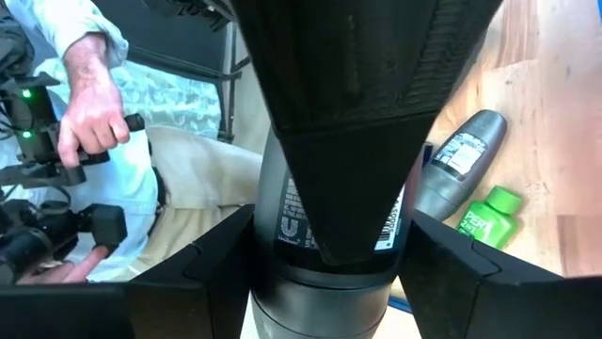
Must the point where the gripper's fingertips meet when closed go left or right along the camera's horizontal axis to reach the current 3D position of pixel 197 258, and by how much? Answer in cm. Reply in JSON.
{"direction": "left", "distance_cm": 3.3}

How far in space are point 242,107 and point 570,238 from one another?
2.224m

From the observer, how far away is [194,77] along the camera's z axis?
2.165 metres

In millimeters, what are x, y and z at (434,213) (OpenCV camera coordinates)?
(117, 38, 267)

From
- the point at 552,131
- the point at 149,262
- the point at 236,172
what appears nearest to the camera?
the point at 552,131

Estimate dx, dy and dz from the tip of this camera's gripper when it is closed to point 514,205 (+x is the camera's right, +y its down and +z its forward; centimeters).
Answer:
(15.7, 1.0, 12.8)

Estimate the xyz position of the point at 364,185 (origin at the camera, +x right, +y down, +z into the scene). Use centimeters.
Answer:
(1.3, 0.3, 6.0)

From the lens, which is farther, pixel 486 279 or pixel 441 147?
pixel 441 147

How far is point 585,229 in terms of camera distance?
0.714 feet

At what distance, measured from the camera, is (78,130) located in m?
0.349

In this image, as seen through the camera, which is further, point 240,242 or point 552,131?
point 552,131

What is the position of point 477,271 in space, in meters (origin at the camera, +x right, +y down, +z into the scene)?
(0.036, 0.021, 0.061)

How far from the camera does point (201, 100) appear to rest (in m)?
2.146

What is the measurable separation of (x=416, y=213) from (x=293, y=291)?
0.044m

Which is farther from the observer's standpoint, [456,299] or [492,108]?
[492,108]

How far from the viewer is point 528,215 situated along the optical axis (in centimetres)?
24.4

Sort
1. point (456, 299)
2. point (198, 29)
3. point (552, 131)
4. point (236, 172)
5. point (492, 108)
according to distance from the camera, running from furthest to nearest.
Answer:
1. point (198, 29)
2. point (236, 172)
3. point (492, 108)
4. point (552, 131)
5. point (456, 299)

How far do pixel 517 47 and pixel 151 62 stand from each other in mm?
2122

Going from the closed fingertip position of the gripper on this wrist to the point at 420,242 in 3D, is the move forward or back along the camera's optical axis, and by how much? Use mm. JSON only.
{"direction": "back", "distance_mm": 27}

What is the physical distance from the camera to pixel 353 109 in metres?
0.050

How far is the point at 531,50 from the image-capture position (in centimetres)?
25.2

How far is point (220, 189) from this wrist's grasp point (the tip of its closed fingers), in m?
0.640

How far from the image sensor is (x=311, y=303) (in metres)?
0.077

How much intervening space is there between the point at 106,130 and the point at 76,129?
3.0 cm

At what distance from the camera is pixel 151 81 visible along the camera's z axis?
1909 mm

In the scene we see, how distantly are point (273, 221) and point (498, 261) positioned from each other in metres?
0.051

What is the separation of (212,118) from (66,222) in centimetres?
191.4
